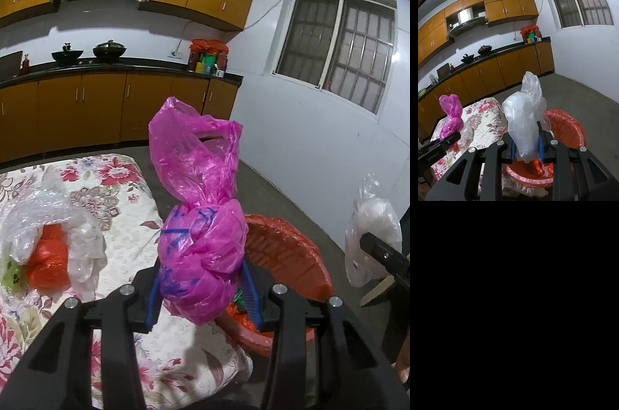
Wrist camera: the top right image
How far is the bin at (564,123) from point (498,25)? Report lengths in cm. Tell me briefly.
I get 240.7 cm.

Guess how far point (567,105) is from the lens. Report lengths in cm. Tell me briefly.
Looks like 106.8 cm.

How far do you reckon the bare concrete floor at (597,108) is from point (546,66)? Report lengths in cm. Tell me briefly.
141.1 cm

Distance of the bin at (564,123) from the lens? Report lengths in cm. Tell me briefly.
About 32.1 cm.

